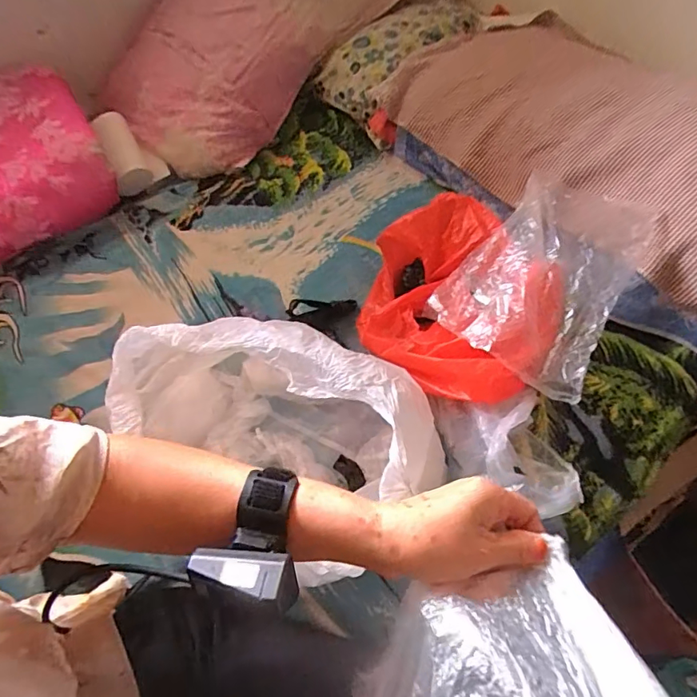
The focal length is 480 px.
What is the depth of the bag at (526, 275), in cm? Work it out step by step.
Endpoints: (632, 203), (546, 396)
Physical size ~ 27.6 cm
Size in pixels = sqrt((632 - 546)**2 + (396 - 203)**2) = 211 px
Depth = focal length * physical size / size in pixels = 480 * 27.6 / 211 = 62.8 cm
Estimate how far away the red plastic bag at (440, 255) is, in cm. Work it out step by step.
Endpoints: (377, 238), (543, 360)
Physical size ~ 28.1 cm
Size in pixels = sqrt((543 - 377)**2 + (360 - 238)**2) = 206 px
Depth = focal length * physical size / size in pixels = 480 * 28.1 / 206 = 65.5 cm
